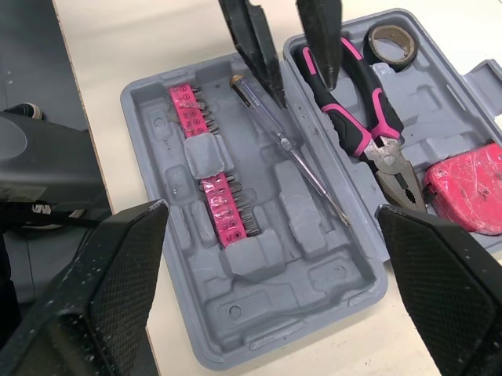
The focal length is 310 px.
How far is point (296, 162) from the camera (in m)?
0.207
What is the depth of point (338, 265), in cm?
19.3
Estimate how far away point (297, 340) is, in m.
0.183
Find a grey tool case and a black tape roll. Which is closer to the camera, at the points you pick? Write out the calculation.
Grey tool case: pixel (259, 294), depth: about 18.7 cm
Black tape roll: pixel (394, 33), depth: about 25.6 cm
Depths: 18.7 < 25.6
Closer: grey tool case
